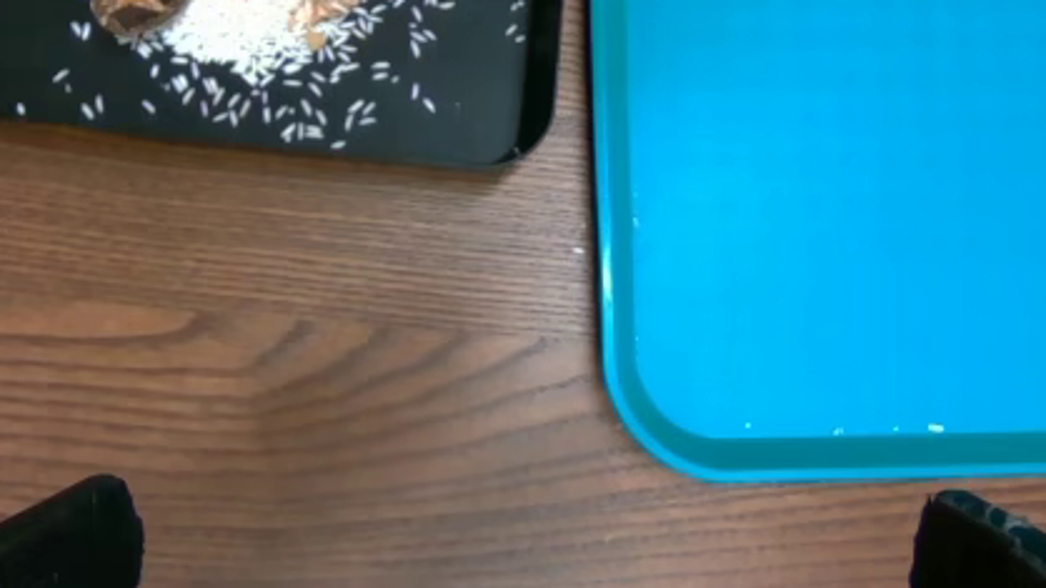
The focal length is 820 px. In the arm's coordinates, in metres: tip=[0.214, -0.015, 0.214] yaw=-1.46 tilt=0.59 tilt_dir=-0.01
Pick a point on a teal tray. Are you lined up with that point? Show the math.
Teal tray: pixel (959, 191)
Spot straight below the gripper: (481, 394)
Error right in the picture ~ 0.199 m
Error up in the picture ~ 0.086 m
Picture right, in the arm's axes = (cos(yaw), sin(yaw)) = (cos(-1.46), sin(-1.46)) = (0.111, -0.994)
Picture up, in the arm's axes = (-sin(yaw), cos(yaw)) = (0.994, 0.111)
Move = error right * picture right + error up * picture up = 0.199 * (0.111, -0.994) + 0.086 * (0.994, 0.111) = (0.108, -0.188) m
Goal = tip + move = (0.214, -0.015) + (0.108, -0.188) = (0.322, -0.203) m
Length of the move = sqrt(0.108**2 + (-0.188)**2) = 0.217 m
Lined up (within 0.02 m)? 0.217 >= 0.02, so no
